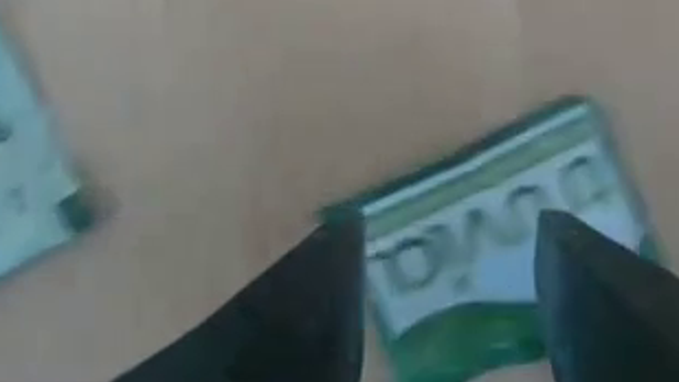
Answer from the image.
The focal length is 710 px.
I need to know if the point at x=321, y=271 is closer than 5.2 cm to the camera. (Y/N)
N
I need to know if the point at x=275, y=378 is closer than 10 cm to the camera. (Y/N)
Y
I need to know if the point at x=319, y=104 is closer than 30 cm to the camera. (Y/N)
Y
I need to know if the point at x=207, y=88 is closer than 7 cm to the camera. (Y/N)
N
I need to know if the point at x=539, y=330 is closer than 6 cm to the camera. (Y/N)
N
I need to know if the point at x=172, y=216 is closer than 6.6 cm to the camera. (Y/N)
N
